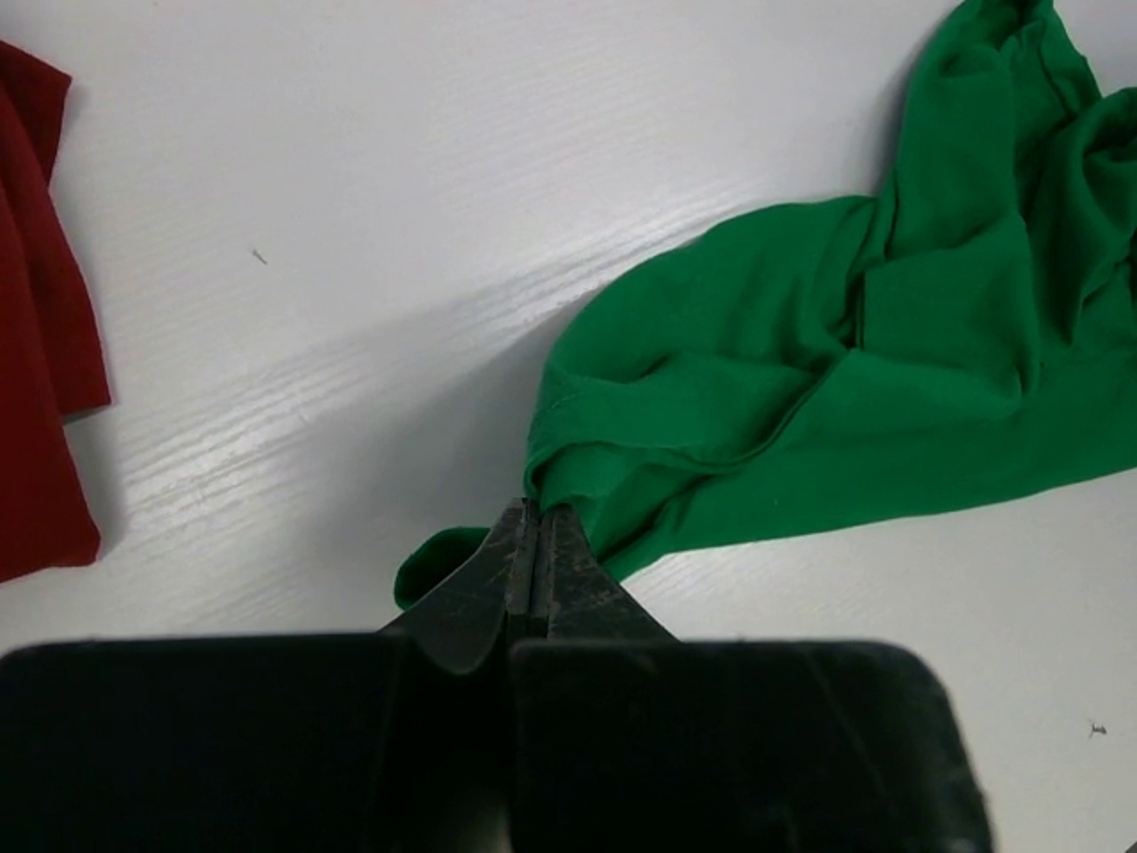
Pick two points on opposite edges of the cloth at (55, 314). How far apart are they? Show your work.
Actual size ≈ 15.7 cm
Opposite edges: (55, 70), (55, 564)
Size in the image = 564 - 70 = 494 px
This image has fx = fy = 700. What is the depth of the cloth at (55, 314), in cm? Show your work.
Depth = focal length · actual size / size in the image = 700 · 15.7 / 494 = 22.2 cm
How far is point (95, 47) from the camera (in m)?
0.233
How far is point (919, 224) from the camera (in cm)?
31.5
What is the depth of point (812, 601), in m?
0.320
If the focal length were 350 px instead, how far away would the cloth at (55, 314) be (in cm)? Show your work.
Depth = focal length · actual size / size in the image = 350 · 15.7 / 494 = 11.1 cm
